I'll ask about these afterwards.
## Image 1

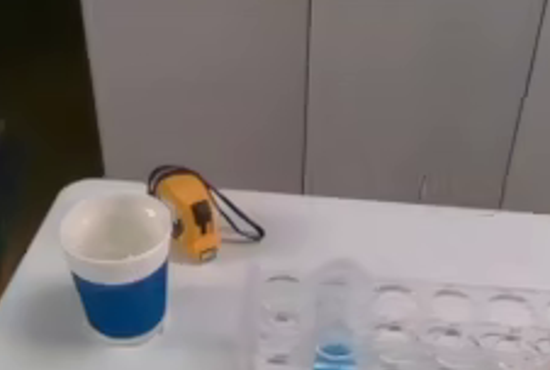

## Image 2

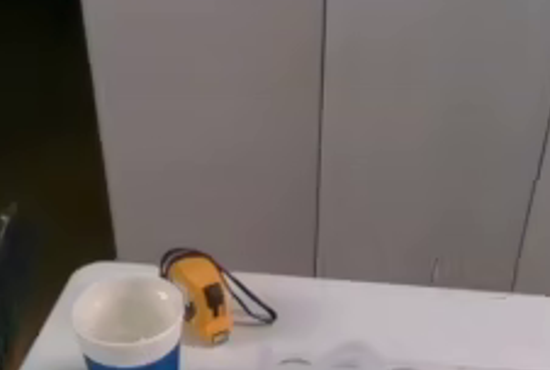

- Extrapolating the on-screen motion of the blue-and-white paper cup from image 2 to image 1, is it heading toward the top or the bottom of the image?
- the top
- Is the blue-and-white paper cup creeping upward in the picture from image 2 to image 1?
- yes
